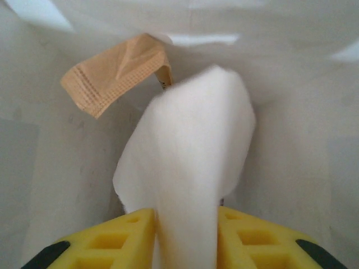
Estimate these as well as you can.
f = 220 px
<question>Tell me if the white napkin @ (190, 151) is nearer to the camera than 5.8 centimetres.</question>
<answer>No.</answer>
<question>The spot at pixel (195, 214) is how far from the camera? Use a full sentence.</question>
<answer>The depth of the spot at pixel (195, 214) is 7.5 centimetres.</answer>
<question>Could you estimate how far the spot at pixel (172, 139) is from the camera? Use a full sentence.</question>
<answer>In this image, the depth of the spot at pixel (172, 139) is roughly 8.6 centimetres.</answer>
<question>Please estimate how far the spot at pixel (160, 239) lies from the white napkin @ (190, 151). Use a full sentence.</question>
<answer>The vector from the spot at pixel (160, 239) to the white napkin @ (190, 151) has a length of 3.6 centimetres.</answer>
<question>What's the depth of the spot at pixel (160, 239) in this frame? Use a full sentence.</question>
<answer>Judging by eye, the spot at pixel (160, 239) is 8.3 centimetres from the camera.</answer>
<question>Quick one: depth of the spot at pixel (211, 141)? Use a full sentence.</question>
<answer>The camera's distance to the spot at pixel (211, 141) comes out to 8.3 centimetres.</answer>
